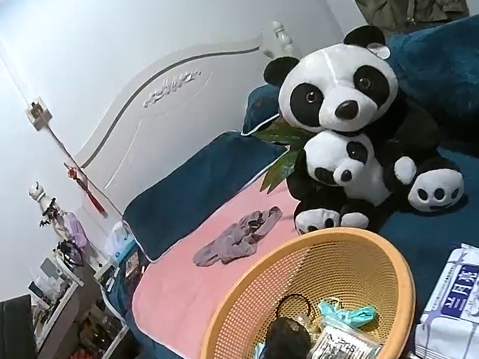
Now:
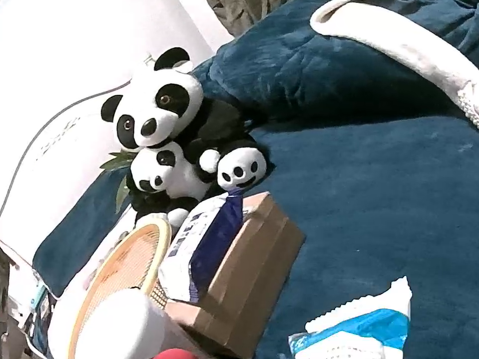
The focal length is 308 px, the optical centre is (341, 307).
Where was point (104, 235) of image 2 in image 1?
[220, 204]
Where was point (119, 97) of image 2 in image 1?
[293, 61]
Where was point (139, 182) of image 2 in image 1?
[315, 169]
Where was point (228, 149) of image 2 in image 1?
[431, 164]
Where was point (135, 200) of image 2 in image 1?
[300, 187]
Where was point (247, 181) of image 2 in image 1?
[442, 206]
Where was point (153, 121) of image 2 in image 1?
[353, 104]
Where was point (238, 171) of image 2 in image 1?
[439, 192]
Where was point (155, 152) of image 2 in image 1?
[345, 141]
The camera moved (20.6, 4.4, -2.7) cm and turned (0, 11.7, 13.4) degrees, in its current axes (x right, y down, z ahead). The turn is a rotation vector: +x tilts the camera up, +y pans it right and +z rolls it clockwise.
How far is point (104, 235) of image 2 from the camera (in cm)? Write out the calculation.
Match in image 1: (220, 204)
Lens distortion: too large to triangulate
Depth ~ 83.6 cm
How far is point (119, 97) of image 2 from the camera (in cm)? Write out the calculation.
Match in image 1: (293, 61)
Lens distortion: too large to triangulate
Depth ~ 40.6 cm
